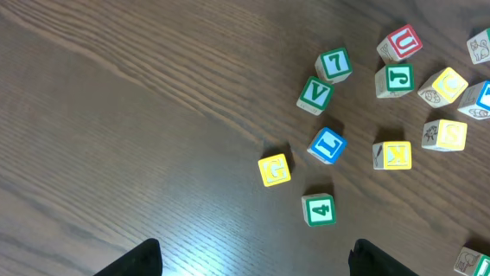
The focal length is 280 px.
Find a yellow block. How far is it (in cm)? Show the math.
Location: (398, 161)
Endpoints: (397, 142), (398, 169)
Span in the image = √((398 − 397)² + (169 − 142)²) = 27 px
Actual span ≈ 2.9 cm
Depth = focal length × actual span / span in the image = 280 × 2.9 / 27 = 30.1 cm
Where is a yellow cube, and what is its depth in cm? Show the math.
Location: (273, 165)
Endpoints: (270, 156), (278, 184)
Span in the image = √((278 − 270)² + (184 − 156)²) = 29 px
Actual span ≈ 3.1 cm
Depth = focal length × actual span / span in the image = 280 × 3.1 / 29 = 29.9 cm
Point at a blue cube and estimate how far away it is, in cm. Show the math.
Location: (329, 144)
Endpoints: (318, 159), (336, 133)
Span in the image = √((336 − 318)² + (159 − 133)²) = 32 px
Actual span ≈ 3.4 cm
Depth = focal length × actual span / span in the image = 280 × 3.4 / 32 = 29.8 cm
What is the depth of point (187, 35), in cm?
34.8
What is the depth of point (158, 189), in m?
0.341
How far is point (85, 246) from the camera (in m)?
0.341
